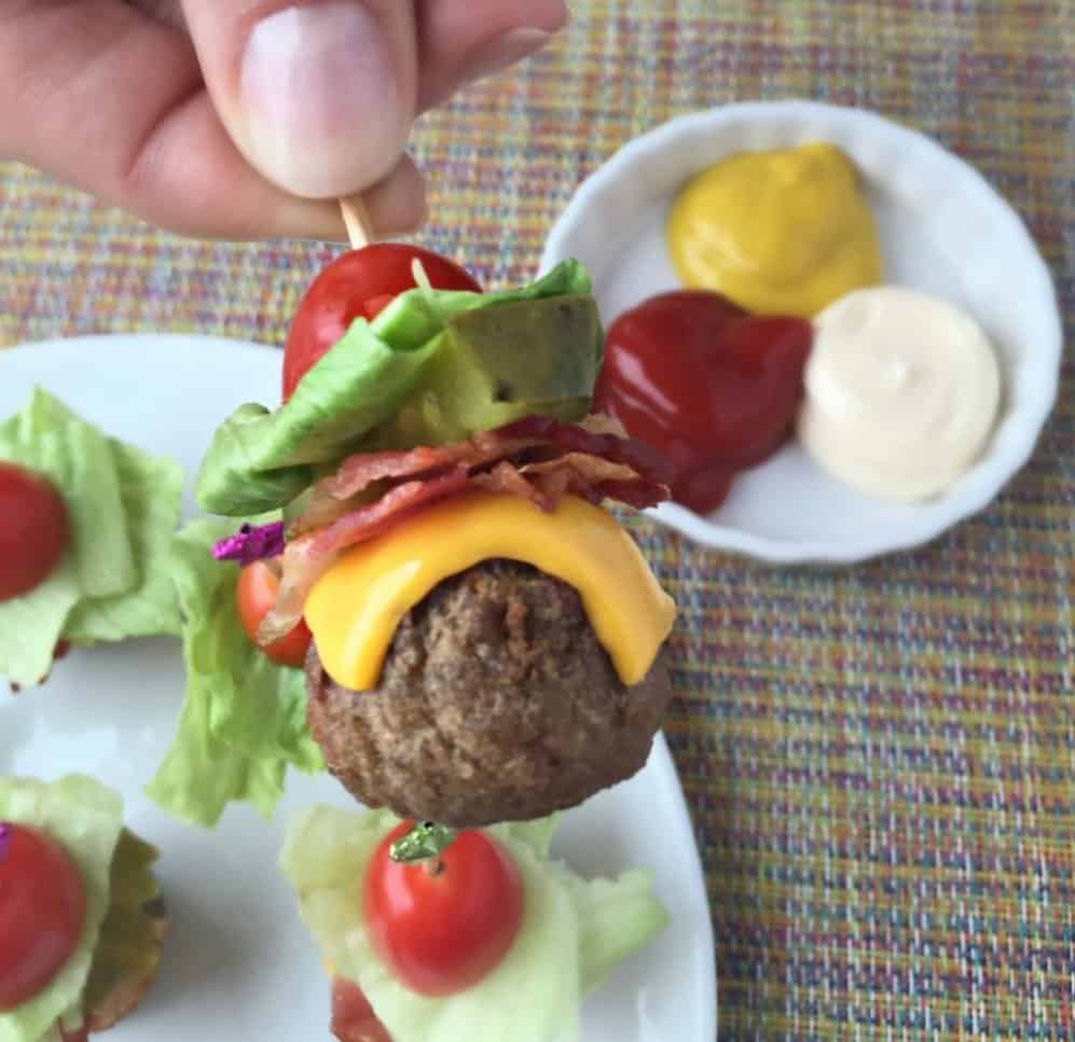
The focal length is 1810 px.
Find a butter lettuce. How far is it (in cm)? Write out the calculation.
Position in the image: (345, 397)
Opposite edges: (200, 500), (572, 261)
Span in pixels = sqrt((572 - 200)^2 + (500 - 261)^2) = 442 px
Real span ≈ 4.3 cm
Distance from the camera = focal length * real span / span in pixels = 1810 * 4.3 / 442 = 17.6 cm
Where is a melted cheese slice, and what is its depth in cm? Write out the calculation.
Position in the image: (470, 540)
Opposite edges: (312, 592), (648, 569)
Span in pixels = sqrt((648 - 312)^2 + (592 - 569)^2) = 337 px
Real span ≈ 3.3 cm
Distance from the camera = focal length * real span / span in pixels = 1810 * 3.3 / 337 = 17.7 cm
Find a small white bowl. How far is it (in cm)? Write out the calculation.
Position in the image: (917, 252)
Opposite edges: (653, 132), (1011, 472)
Span in pixels = sqrt((1011 - 653)^2 + (472 - 132)^2) = 494 px
Real span ≈ 8.8 cm
Distance from the camera = focal length * real span / span in pixels = 1810 * 8.8 / 494 = 32.2 cm
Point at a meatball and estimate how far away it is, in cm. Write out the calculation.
Position in the image: (487, 706)
Opposite edges: (313, 732), (669, 680)
Span in pixels = sqrt((669 - 313)^2 + (732 - 680)^2) = 360 px
Real span ≈ 3.6 cm
Distance from the camera = focal length * real span / span in pixels = 1810 * 3.6 / 360 = 18.1 cm
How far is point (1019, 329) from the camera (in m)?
0.316
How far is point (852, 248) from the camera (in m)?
0.325
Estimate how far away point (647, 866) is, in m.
0.275
